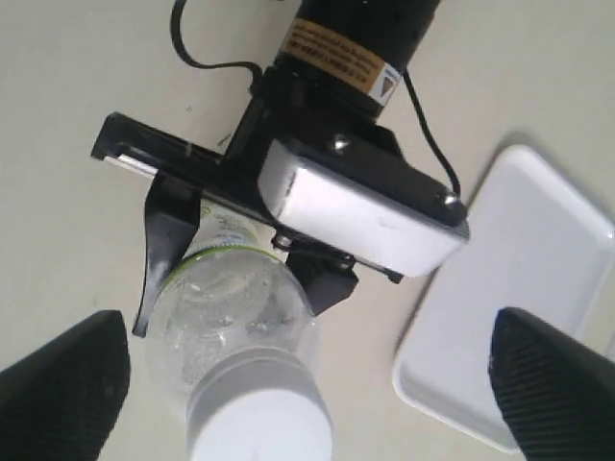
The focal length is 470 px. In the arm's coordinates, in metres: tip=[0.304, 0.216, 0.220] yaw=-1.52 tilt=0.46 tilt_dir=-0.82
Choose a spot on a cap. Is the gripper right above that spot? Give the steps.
Cap: pixel (257, 408)
Going straight down, the gripper lands at: (252, 294)
Error right in the image ≈ -0.011 m
Error up in the image ≈ -0.018 m
Image right, in the arm's axes = (cos(yaw), sin(yaw)) = (cos(-1.52), sin(-1.52)) = (0.051, -0.999)
Image up, in the arm's axes = (-sin(yaw), cos(yaw)) = (0.999, 0.051)
Move = error right × image right + error up × image up = -0.011 × (0.051, -0.999) + (-0.018) × (0.999, 0.051) = (-0.019, 0.010) m
Goal = tip + move = (0.304, 0.216) + (-0.019, 0.010) = (0.285, 0.226) m
Length of the move = √((-0.019)² + 0.010²) = 0.021 m
Lined up (within 0.02 m)? 0.021 ≥ 0.02, so no
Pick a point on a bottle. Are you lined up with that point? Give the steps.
Bottle: pixel (232, 340)
Going straight down, the gripper lands at: (252, 294)
Error right in the image ≈ -0.010 m
Error up in the image ≈ -0.012 m
Image right, in the arm's axes = (cos(yaw), sin(yaw)) = (cos(-1.52), sin(-1.52)) = (0.051, -0.999)
Image up, in the arm's axes = (-sin(yaw), cos(yaw)) = (0.999, 0.051)
Move = error right × image right + error up × image up = -0.010 × (0.051, -0.999) + (-0.012) × (0.999, 0.051) = (-0.012, 0.009) m
Goal = tip + move = (0.304, 0.216) + (-0.012, 0.009) = (0.292, 0.225) m
Length of the move = √((-0.012)² + 0.009²) = 0.015 m
Lined up (within 0.02 m)? 0.015 < 0.02, so yes
